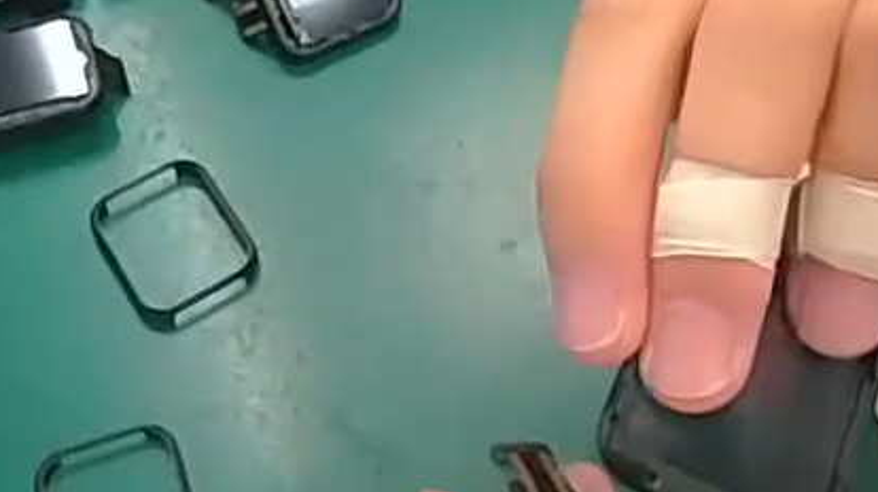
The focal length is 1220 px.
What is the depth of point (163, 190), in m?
0.343
